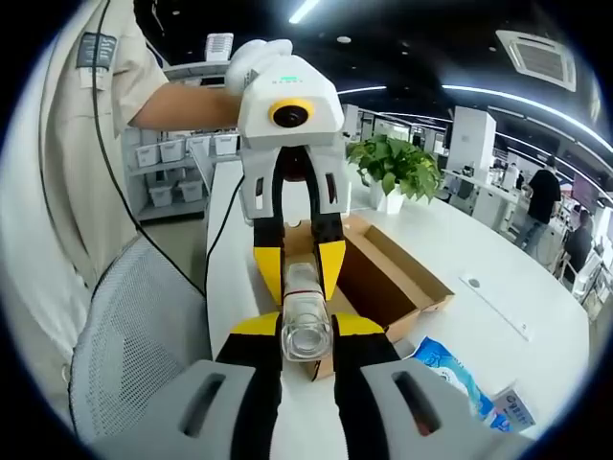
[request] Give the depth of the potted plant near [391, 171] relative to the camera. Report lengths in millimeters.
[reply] Roughly 637 mm
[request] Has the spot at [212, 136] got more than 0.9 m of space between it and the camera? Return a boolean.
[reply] True
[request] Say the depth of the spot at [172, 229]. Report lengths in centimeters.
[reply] Roughly 196.2 cm
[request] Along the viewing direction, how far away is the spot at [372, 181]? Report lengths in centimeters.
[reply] Roughly 74.5 cm
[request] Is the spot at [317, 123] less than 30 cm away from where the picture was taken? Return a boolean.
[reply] True
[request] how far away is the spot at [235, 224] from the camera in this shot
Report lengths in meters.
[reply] Roughly 0.588 m
